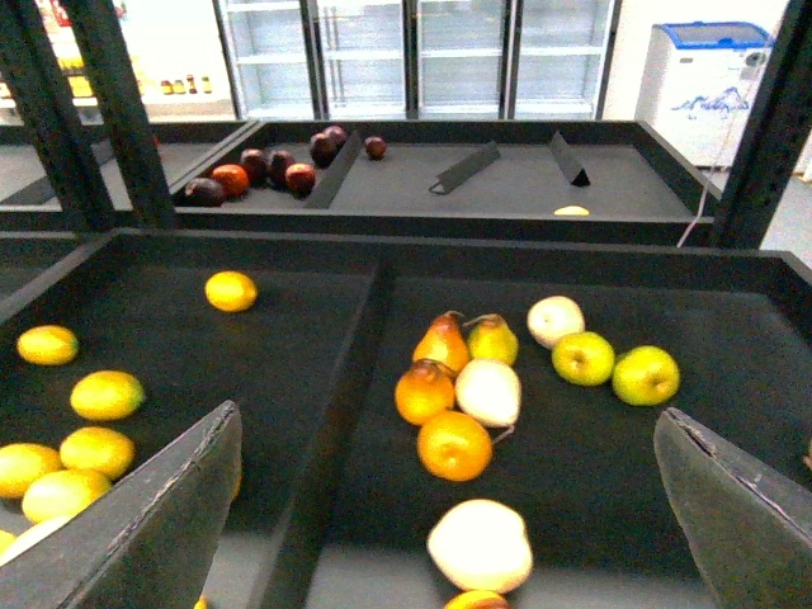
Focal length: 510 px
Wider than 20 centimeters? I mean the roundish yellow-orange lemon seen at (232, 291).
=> no
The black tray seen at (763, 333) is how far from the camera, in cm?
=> Around 77.8 centimeters.
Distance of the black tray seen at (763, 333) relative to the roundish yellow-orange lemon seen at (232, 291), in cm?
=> roughly 85.6 centimeters
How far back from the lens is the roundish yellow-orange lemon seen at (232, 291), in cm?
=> I'd say 85.7 centimeters.
